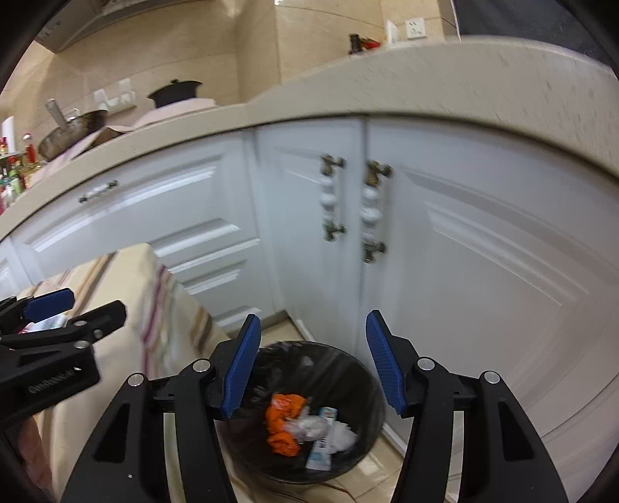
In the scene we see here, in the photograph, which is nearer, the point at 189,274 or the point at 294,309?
the point at 189,274

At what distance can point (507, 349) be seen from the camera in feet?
0.509

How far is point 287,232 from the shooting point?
1.878 ft

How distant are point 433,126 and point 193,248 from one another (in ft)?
2.056

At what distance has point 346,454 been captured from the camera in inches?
11.99

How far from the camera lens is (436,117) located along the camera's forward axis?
0.153 metres

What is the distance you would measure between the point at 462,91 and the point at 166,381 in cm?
22.2

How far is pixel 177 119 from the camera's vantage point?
40.8 centimetres

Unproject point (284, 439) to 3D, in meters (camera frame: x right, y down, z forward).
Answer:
(-0.049, 0.314, 0.327)

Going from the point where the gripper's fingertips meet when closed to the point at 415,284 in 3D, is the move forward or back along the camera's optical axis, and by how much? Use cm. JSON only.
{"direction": "forward", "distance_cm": 12.4}

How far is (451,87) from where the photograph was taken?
0.352 feet

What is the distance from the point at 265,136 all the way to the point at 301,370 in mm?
515

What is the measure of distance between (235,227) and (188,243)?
144 millimetres

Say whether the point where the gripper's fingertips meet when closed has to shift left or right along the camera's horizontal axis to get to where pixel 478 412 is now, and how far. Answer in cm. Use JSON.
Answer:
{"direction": "right", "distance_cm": 5.3}

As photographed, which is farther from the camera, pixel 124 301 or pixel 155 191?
pixel 155 191

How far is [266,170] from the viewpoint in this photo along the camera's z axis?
558 mm

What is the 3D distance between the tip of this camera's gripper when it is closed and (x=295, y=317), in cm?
69.0

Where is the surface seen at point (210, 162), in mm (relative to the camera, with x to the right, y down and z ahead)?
(-257, -245, 521)

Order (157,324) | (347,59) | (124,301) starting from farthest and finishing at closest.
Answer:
1. (157,324)
2. (124,301)
3. (347,59)

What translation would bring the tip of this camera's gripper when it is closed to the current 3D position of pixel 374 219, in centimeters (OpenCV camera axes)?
(6.4, -8.0, 11.5)

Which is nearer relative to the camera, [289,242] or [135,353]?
[135,353]

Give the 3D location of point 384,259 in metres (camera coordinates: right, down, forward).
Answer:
(0.090, -0.001, 0.290)

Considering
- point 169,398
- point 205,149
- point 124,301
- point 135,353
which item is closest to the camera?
point 169,398

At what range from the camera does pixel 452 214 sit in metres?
0.183

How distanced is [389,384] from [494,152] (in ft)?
0.554

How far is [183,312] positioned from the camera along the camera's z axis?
0.405 m

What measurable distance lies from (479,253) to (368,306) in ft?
0.704
